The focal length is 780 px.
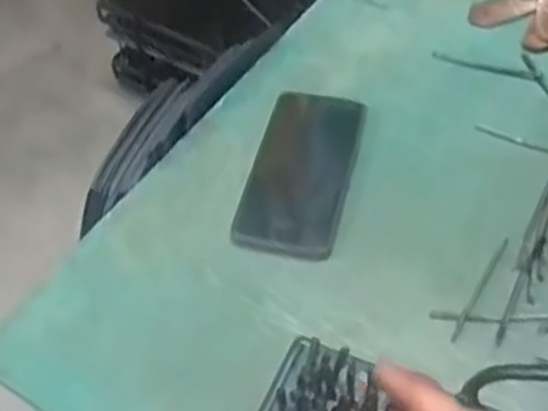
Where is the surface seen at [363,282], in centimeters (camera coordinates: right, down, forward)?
(6.3, 5.4, 55.3)

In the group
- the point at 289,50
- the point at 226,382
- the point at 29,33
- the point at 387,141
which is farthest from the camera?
the point at 29,33

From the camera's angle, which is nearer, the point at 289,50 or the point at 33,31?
the point at 289,50

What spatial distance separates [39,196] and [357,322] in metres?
0.877

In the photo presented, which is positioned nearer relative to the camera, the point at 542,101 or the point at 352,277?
the point at 352,277

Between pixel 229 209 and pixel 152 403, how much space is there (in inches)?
6.62

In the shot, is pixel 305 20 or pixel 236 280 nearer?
pixel 236 280

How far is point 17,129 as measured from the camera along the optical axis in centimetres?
153.0

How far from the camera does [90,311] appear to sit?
1.740 ft

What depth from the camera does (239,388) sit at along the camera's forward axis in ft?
1.628

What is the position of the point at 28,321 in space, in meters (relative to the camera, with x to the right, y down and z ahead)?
(-0.164, 0.078, 0.518)

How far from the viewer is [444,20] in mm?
744

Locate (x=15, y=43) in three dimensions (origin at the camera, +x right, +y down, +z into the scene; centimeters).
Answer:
(-54.1, -33.9, 161.5)

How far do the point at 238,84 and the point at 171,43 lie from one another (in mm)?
902

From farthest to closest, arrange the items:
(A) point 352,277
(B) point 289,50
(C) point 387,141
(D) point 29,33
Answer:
(D) point 29,33
(B) point 289,50
(C) point 387,141
(A) point 352,277

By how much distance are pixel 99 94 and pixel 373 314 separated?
119.0cm

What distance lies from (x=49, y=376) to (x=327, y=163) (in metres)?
0.266

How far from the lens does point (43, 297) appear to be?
53.7cm

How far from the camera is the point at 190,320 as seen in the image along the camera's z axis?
20.85 inches

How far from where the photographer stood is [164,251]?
0.575m

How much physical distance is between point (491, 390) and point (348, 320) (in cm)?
10.2

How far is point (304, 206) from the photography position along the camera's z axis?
59.7 cm

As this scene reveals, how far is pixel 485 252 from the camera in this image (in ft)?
1.856
